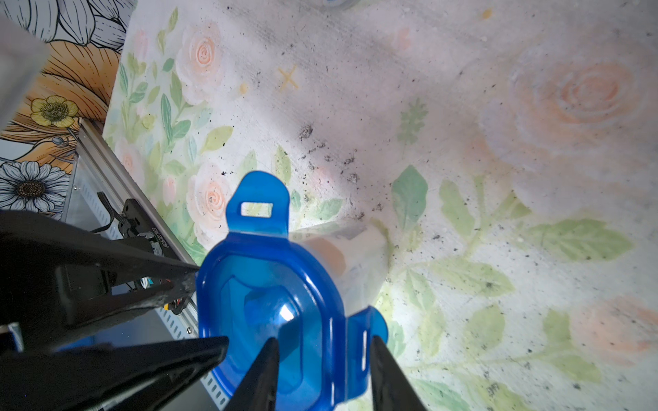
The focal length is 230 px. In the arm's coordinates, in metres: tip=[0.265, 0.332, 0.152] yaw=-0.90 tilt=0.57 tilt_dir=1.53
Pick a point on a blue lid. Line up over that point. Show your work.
Blue lid: at (266, 288)
Where the gripper would land: (330, 337)
Offset right in the picture ≈ -0.035 m
Offset up in the picture ≈ 0.014 m
Picture right, in the arm's axes = (cos(yaw), sin(yaw)) = (cos(-0.90), sin(-0.90)) = (0.622, -0.783)
Picture up, in the arm's axes = (-sin(yaw), cos(yaw)) = (0.783, 0.622)
Move = offset right · picture right + offset up · picture up = -0.035 · (0.622, -0.783) + 0.014 · (0.783, 0.622) = (-0.011, 0.036) m
Target = tip + move = (0.265, 0.332) + (-0.011, 0.036) = (0.254, 0.368) m
Length of the move = √((-0.011)² + 0.036²) = 0.038 m
Already lined up (within 0.02 m)? 0.038 ≥ 0.02, so no
